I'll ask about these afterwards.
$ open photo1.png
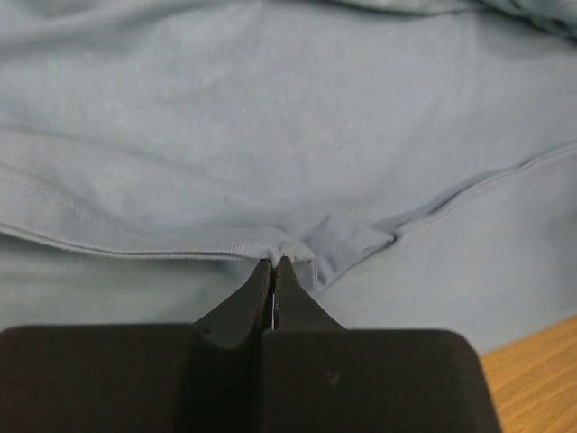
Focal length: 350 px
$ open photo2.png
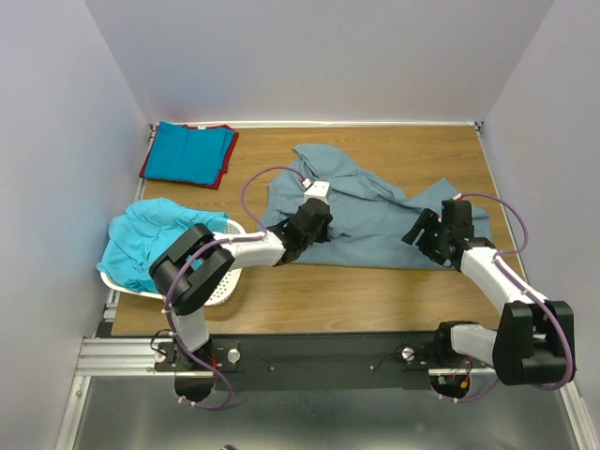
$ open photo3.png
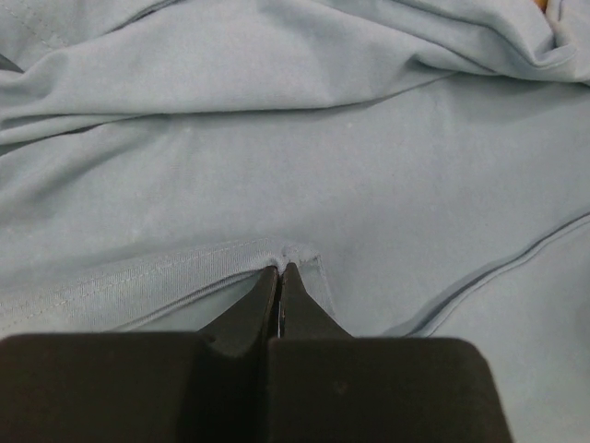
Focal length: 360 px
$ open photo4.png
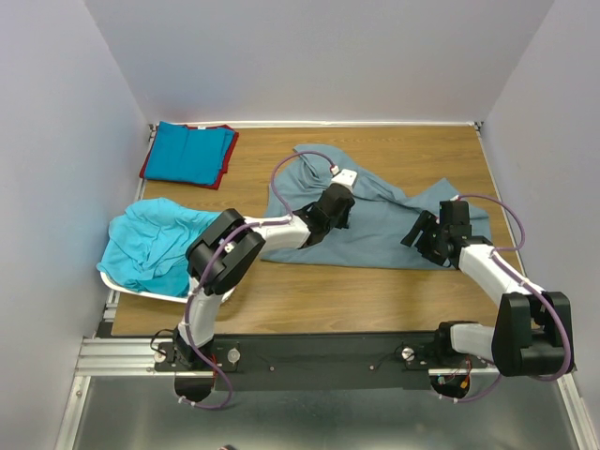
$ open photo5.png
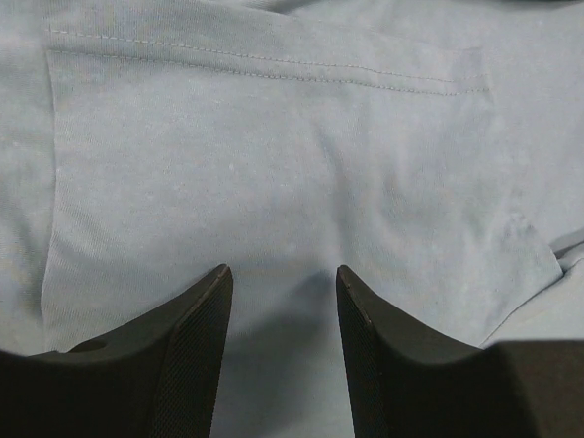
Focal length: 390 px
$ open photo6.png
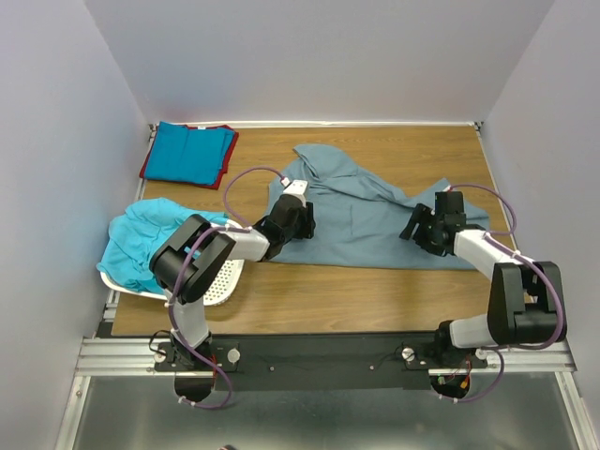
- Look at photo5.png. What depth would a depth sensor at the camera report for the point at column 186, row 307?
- 10 centimetres
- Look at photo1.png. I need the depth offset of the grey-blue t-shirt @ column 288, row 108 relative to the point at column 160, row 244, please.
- 3 centimetres
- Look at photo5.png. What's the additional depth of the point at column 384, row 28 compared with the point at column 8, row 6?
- 4 centimetres
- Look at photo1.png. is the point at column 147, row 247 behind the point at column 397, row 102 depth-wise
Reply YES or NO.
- NO
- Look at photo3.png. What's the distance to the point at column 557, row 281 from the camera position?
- 21 centimetres
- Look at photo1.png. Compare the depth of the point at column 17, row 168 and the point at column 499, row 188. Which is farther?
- the point at column 499, row 188
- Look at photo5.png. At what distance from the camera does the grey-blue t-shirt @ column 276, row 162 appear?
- 16 centimetres
